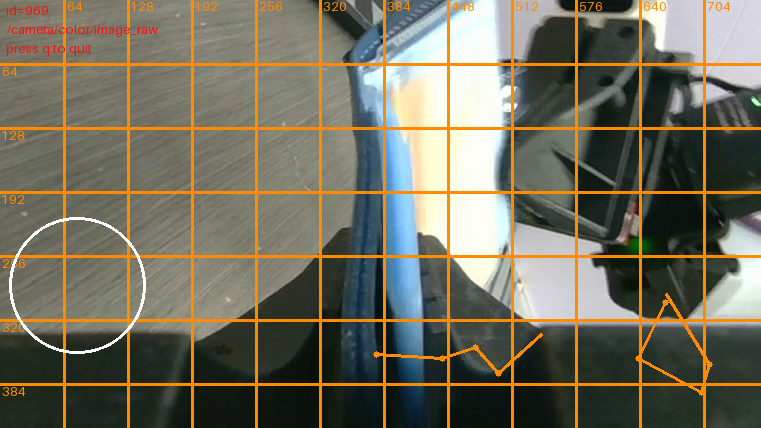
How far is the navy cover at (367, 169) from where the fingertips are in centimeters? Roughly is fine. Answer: roughly 4 cm
